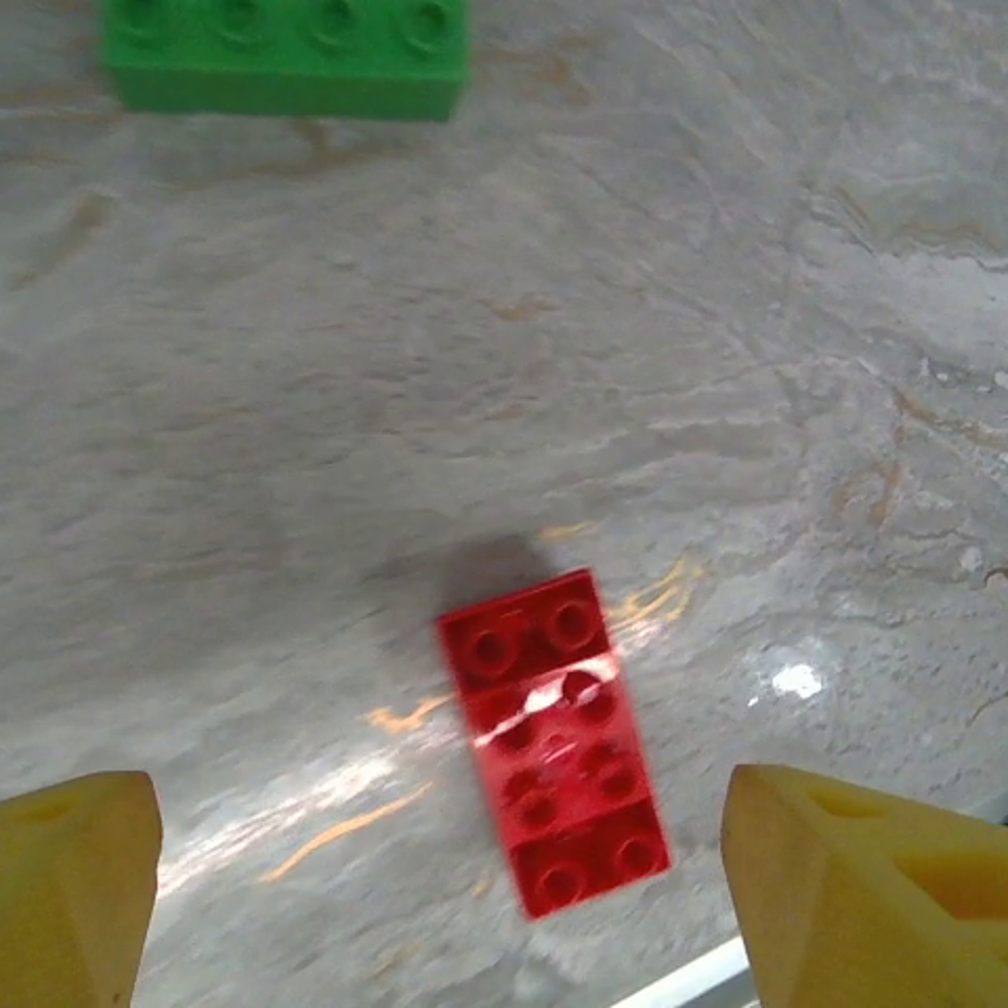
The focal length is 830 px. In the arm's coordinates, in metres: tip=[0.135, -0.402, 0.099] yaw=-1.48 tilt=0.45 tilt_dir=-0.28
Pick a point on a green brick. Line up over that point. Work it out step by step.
Green brick: pixel (263, 57)
Spot straight below the gripper: (372, 664)
Offset right in the image ≈ -0.020 m
Offset up in the image ≈ 0.111 m
Image right, in the arm's axes = (cos(yaw), sin(yaw)) = (cos(-1.48), sin(-1.48)) = (0.091, -0.996)
Image up, in the arm's axes = (-sin(yaw), cos(yaw)) = (0.996, 0.091)
Move = offset right × image right + offset up × image up = -0.020 × (0.091, -0.996) + 0.111 × (0.996, 0.091) = (0.109, 0.030) m
Goal = tip + move = (0.135, -0.402) + (0.109, 0.030) = (0.244, -0.372) m
Distance to move = √(0.109² + 0.030²) = 0.113 m
Lined up already (within 0.02 m)? 0.113 ≥ 0.02, so no
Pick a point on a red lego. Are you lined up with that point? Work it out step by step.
Red lego: pixel (534, 666)
Spot straight below the gripper: (372, 664)
Offset right in the image ≈ 0.029 m
Offset up in the image ≈ 0.002 m
Image right, in the arm's axes = (cos(yaw), sin(yaw)) = (cos(-1.48), sin(-1.48)) = (0.091, -0.996)
Image up, in the arm's axes = (-sin(yaw), cos(yaw)) = (0.996, 0.091)
Move = offset right × image right + offset up × image up = 0.029 × (0.091, -0.996) + 0.002 × (0.996, 0.091) = (0.005, -0.029) m
Goal = tip + move = (0.135, -0.402) + (0.005, -0.029) = (0.140, -0.431) m
Distance to move = √(0.005² + (-0.029)²) = 0.029 m
Lined up (within 0.02 m)? 0.029 ≥ 0.02, so no
